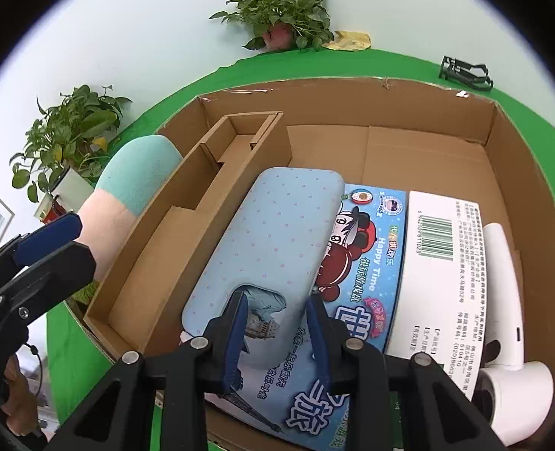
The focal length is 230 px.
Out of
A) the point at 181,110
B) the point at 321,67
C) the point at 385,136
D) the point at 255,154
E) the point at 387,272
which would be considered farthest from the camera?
the point at 321,67

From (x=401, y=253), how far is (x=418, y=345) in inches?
2.20

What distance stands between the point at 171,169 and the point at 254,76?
582 millimetres

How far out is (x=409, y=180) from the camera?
0.672 ft

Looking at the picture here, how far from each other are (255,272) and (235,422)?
94mm

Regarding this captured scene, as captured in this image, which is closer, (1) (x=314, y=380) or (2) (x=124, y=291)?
(1) (x=314, y=380)

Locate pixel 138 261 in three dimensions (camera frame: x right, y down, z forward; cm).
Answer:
(-11.9, 2.9, 17.2)

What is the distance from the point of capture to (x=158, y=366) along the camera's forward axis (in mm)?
65

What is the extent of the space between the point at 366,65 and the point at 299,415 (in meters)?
0.707

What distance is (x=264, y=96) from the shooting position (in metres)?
0.294

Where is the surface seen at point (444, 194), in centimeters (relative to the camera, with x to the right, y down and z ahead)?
(16.3, -3.2, 18.3)

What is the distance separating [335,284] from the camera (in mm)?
128

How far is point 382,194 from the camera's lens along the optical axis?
0.156 m

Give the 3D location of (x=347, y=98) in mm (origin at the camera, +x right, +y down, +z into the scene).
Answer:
(88, -161, 254)

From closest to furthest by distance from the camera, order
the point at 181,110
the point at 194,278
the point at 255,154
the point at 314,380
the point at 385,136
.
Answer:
the point at 314,380 < the point at 194,278 < the point at 255,154 < the point at 385,136 < the point at 181,110

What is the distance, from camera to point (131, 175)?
0.180 m

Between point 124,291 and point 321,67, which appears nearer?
point 124,291

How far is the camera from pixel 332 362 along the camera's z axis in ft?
0.220

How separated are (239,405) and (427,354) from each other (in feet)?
0.334

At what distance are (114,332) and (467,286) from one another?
245mm

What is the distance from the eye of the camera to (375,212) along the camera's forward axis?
0.148 m

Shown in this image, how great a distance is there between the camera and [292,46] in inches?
29.50

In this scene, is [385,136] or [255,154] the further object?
[385,136]
